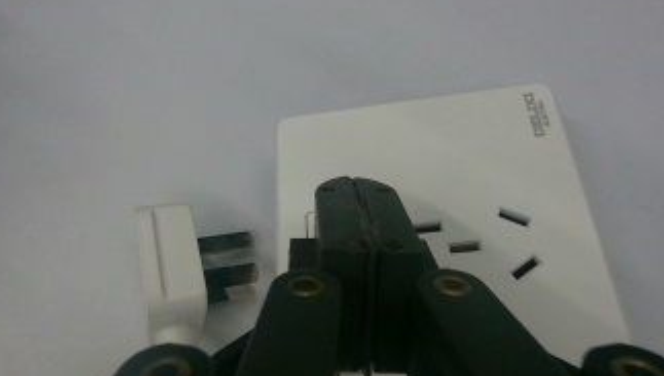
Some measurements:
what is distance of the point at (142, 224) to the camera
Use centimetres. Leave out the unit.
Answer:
12.3
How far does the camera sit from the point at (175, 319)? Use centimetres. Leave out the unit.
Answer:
11.7
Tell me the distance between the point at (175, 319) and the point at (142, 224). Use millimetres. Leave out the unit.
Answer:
28
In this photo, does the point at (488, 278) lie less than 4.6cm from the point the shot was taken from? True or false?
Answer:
False
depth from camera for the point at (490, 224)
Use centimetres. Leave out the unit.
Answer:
12.1
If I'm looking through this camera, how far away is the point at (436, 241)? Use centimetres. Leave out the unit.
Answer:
12.2
